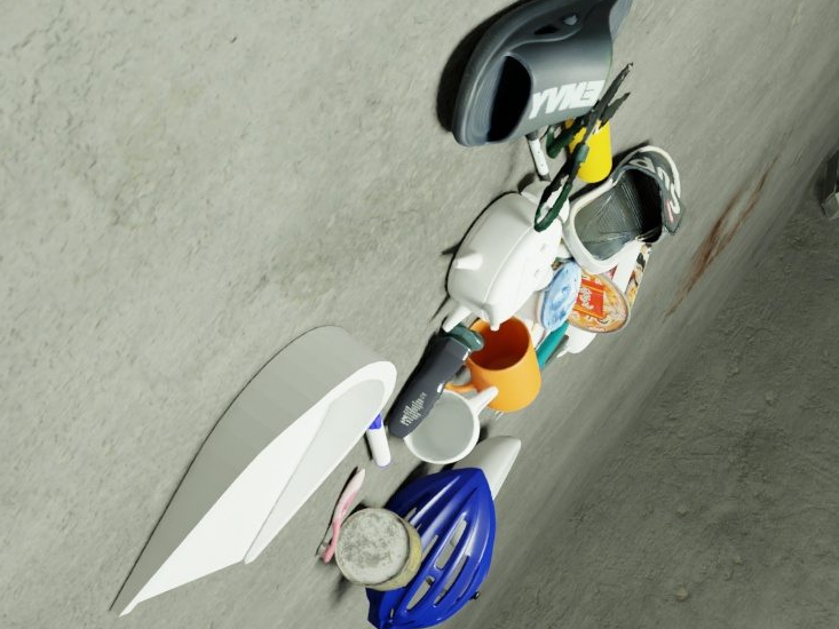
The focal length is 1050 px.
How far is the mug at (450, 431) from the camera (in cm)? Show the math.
Edges: (494, 386), (430, 464)
Physical size parallel to the image plane ~ 11.2 cm
Size in the image = sqrt((494 - 430)**2 + (464 - 386)**2) = 101 px
Distance = focal length * physical size / size in the image = 1050 * 11.2 / 101 = 116.4 cm
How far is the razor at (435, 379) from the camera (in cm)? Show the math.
Edges: (469, 329), (387, 431)
Physical size parallel to the image plane ~ 13.8 cm
Size in the image = sqrt((469 - 387)**2 + (431 - 329)**2) = 131 px
Distance = focal length * physical size / size in the image = 1050 * 13.8 / 131 = 110.6 cm
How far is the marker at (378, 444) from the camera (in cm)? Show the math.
Edges: (374, 418), (386, 467)
Physical size parallel to the image plane ~ 5.2 cm
Size in the image = sqrt((386 - 374)**2 + (467 - 418)**2) = 50 px
Distance = focal length * physical size / size in the image = 1050 * 5.2 / 50 = 109.2 cm
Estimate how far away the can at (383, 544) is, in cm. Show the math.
Edges: (333, 548), (422, 548)
Physical size parallel to the image plane ~ 10.3 cm
Size in the image = 422 - 333 = 89 px
Distance = focal length * physical size / size in the image = 1050 * 10.3 / 89 = 121.5 cm
